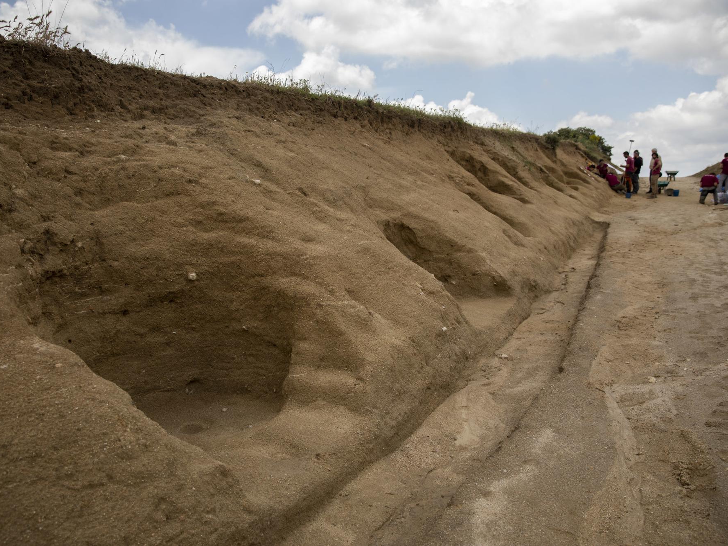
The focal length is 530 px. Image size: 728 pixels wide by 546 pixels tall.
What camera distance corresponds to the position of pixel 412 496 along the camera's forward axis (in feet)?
9.72

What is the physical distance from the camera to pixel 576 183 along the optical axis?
14259 millimetres

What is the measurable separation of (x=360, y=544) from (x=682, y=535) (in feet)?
4.97

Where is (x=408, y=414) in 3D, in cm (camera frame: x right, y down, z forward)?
(30, 96, 363)

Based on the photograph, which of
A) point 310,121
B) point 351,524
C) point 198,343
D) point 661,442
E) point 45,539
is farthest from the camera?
point 310,121

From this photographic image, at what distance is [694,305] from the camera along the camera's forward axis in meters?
5.43

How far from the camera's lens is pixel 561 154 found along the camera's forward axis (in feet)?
51.8

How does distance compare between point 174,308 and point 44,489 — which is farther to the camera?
point 174,308

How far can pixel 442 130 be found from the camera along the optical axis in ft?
31.3

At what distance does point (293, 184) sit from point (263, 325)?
1.63 m

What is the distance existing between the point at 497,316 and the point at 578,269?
118 inches

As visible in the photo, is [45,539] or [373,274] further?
[373,274]

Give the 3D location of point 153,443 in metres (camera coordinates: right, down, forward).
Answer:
(-0.97, 0.79, 2.43)

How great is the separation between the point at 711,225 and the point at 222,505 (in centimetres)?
1015

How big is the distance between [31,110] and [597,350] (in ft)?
16.5

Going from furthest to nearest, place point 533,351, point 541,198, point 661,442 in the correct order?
point 541,198
point 533,351
point 661,442

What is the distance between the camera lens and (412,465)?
3256 millimetres

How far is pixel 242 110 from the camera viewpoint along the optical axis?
576cm

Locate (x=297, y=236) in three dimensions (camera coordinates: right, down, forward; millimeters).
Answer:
(-536, -291, 4248)

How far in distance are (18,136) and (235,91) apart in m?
2.76

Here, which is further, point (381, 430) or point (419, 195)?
point (419, 195)

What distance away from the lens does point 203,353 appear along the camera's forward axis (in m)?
3.82

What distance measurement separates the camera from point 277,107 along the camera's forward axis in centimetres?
624
